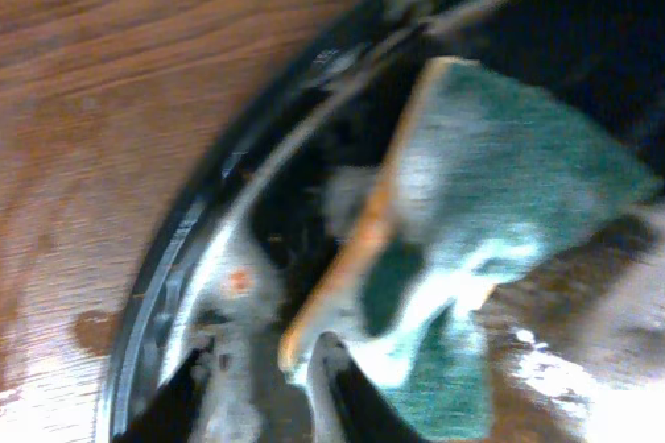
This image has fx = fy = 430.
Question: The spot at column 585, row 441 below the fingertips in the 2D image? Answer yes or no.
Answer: Yes.

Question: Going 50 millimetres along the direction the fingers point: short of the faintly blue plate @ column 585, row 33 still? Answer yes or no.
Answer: Yes.

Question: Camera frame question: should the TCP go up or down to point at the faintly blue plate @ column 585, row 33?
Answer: Move the hand up.

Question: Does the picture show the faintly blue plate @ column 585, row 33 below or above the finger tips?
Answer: In the picture, the faintly blue plate @ column 585, row 33 is above the finger tips.

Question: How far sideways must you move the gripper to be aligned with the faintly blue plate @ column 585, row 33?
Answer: It's 94 millimetres to the right.

